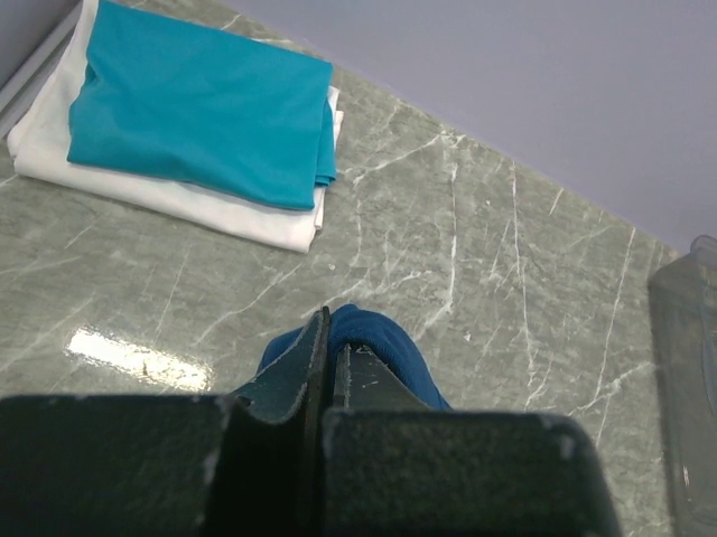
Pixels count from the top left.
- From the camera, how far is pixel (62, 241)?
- Roughly 379 mm
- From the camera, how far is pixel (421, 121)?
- Roughly 593 mm
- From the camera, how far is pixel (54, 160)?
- Roughly 377 mm
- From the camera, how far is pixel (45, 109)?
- Roughly 392 mm
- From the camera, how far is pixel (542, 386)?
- Roughly 522 mm
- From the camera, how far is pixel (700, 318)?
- Roughly 600 mm
